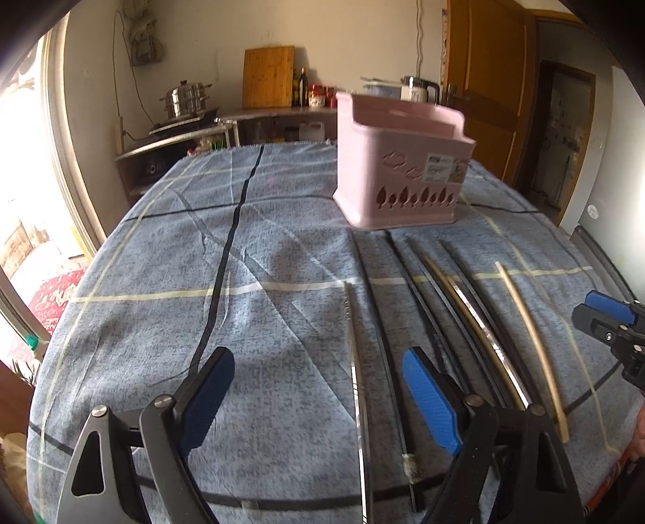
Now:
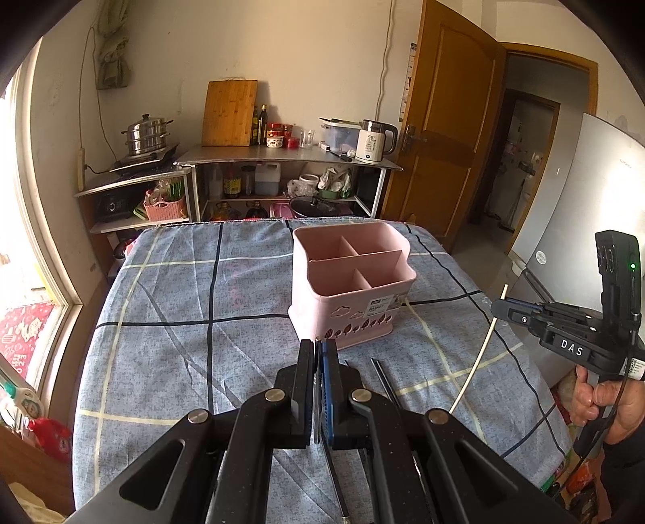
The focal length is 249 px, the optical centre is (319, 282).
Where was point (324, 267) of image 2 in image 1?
[372, 117]
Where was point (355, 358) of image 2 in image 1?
[415, 235]
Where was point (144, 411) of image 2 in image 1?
[137, 287]
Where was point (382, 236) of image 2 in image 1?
[432, 116]
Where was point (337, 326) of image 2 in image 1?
[392, 185]
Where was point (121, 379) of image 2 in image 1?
[124, 261]
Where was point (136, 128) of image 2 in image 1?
[174, 92]
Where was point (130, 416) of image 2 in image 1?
[119, 294]
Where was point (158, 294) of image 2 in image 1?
[188, 191]
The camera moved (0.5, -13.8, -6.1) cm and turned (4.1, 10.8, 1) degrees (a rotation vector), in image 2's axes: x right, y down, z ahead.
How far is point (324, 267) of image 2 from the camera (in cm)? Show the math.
In image 1: (372, 117)
Lens distortion: too large to triangulate
Estimated depth: about 29.3 cm
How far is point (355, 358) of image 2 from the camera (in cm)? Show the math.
In image 1: (415, 235)
Lens distortion: too large to triangulate
Estimated depth: about 33.0 cm
